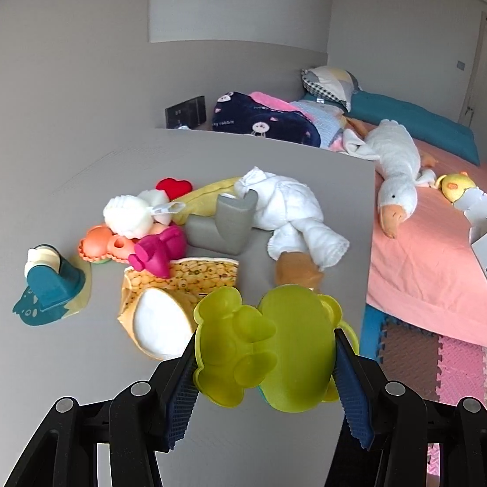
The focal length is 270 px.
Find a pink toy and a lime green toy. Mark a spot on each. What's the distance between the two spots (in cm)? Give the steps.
Pink toy: at (155, 251), depth ≈ 20.0 cm
Lime green toy: at (277, 345), depth ≈ 9.9 cm
Offset across the image ≈ 10.4 cm
Depth offset = 20.0 − 9.9 = 10.1 cm
Distance = √(offset across the image² + depth offset²) = √(10.4² + 10.1²) = 14.5 cm
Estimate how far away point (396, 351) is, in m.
1.003
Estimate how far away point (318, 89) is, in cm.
151.6
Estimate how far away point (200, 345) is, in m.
0.094
